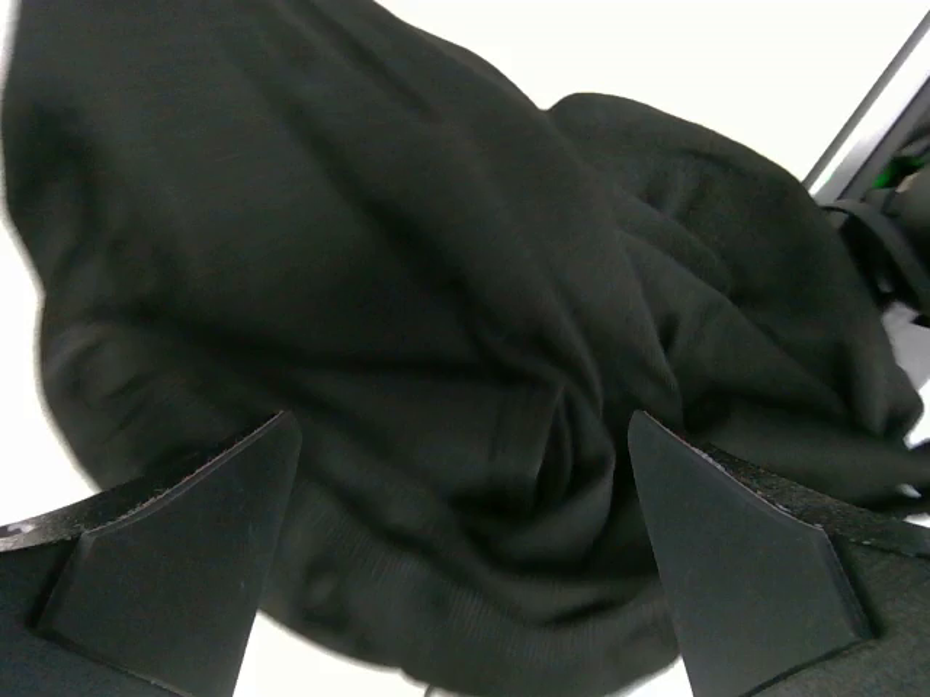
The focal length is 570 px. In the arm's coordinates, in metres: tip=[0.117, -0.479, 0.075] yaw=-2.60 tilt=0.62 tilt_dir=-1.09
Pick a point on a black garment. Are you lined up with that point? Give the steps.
Black garment: pixel (288, 204)
Going straight down, the gripper lands at: (458, 378)
Error right in the image ≈ -0.051 m
Error up in the image ≈ 0.055 m
Image right, in the arm's axes = (cos(yaw), sin(yaw)) = (cos(-2.60), sin(-2.60)) = (-0.857, -0.516)
Image up, in the arm's axes = (-sin(yaw), cos(yaw)) = (0.516, -0.857)
Move = error right × image right + error up × image up = -0.051 × (-0.857, -0.516) + 0.055 × (0.516, -0.857) = (0.072, -0.021) m
New position = tip + move = (0.117, -0.479) + (0.072, -0.021) = (0.189, -0.500) m
Distance to move = √(0.072² + (-0.021)²) = 0.075 m
Lined up (within 0.02 m)? 0.075 ≥ 0.02, so no
